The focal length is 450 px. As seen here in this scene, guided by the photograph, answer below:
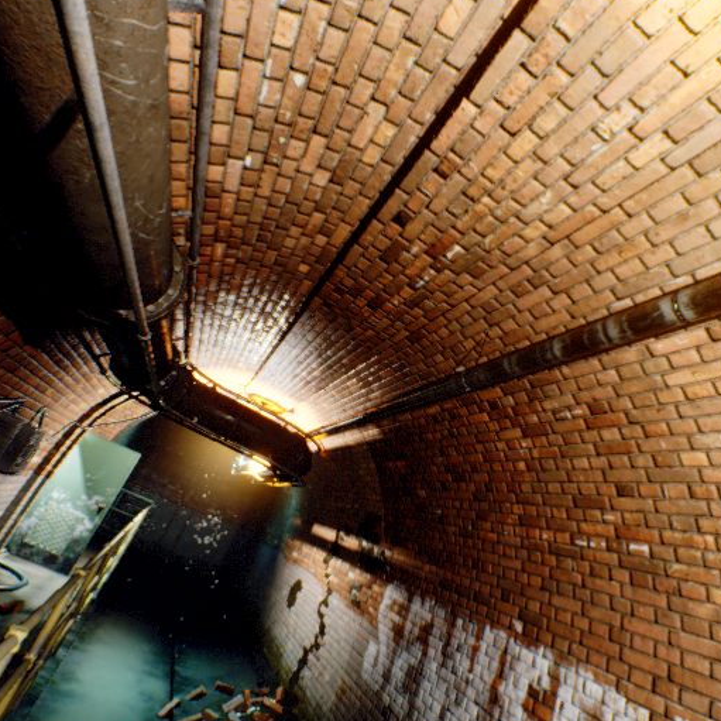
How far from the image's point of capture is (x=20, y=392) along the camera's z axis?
4.14 meters

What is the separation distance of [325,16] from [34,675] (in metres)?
4.65

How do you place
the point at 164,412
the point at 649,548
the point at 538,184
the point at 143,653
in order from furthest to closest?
the point at 143,653 > the point at 164,412 > the point at 649,548 > the point at 538,184

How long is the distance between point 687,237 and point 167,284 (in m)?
2.47

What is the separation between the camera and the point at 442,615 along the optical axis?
14.3 feet

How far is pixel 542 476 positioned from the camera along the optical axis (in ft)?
11.3

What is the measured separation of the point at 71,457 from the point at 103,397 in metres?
2.11

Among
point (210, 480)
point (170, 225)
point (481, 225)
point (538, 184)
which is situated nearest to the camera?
point (170, 225)

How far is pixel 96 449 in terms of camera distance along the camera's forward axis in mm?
7718

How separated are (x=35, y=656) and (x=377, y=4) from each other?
3.74m

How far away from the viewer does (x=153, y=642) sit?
28.2 ft

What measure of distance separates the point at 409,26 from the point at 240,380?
256 inches

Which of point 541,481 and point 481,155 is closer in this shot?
point 481,155

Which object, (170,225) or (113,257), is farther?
(170,225)

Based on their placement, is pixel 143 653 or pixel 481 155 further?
pixel 143 653

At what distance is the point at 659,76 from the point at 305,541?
369 inches

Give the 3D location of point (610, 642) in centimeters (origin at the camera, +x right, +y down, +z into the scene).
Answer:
(162, 184, 273)

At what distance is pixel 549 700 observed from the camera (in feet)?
9.60

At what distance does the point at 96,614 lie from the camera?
8.88m

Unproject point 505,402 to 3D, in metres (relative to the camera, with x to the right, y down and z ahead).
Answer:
(1.18, 0.36, 3.59)

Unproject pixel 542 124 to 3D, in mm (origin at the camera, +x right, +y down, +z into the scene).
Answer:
(731, -931, 1861)

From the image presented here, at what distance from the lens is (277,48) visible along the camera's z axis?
6.28 feet

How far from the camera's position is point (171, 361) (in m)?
3.87
